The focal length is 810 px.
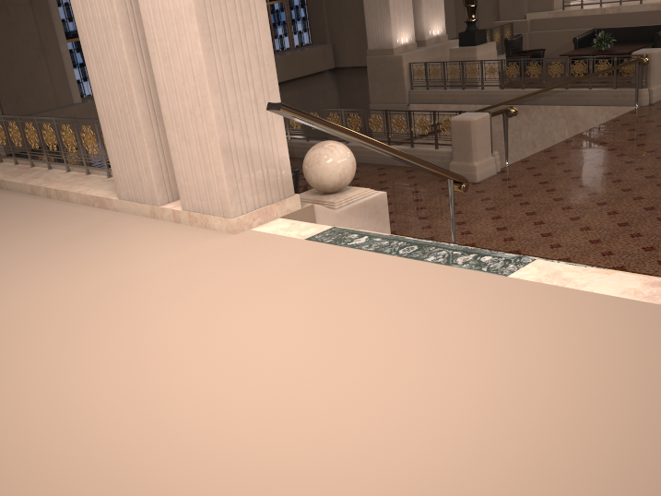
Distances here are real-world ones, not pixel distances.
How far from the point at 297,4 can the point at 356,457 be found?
75.7 feet

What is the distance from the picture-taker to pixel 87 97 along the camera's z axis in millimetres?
20482

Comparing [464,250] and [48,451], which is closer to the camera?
[48,451]

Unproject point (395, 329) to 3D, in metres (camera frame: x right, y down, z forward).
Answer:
(0.35, 0.45, 4.46)

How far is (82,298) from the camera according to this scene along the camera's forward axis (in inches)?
222

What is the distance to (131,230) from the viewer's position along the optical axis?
283 inches

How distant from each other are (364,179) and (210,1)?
5822mm

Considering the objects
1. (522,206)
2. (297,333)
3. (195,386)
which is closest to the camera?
(195,386)

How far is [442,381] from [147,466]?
4.68ft

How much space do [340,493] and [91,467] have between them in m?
1.17

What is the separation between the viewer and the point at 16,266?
658 cm

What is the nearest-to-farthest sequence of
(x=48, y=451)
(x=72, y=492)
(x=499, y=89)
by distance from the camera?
(x=72, y=492) → (x=48, y=451) → (x=499, y=89)

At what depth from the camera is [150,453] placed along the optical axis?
11.6ft

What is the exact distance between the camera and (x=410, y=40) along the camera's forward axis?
1758 cm

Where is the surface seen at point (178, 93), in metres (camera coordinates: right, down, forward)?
(-1.20, -1.20, 6.58)

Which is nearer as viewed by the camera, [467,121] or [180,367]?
[180,367]

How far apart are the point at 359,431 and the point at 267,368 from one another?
0.86 m

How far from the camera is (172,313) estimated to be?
512 cm

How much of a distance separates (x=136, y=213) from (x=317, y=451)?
15.6ft

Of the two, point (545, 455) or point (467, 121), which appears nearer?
point (545, 455)

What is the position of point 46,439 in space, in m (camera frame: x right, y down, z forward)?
(-1.36, 0.91, 3.77)

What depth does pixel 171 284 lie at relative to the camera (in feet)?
18.6

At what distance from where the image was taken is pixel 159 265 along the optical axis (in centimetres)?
612
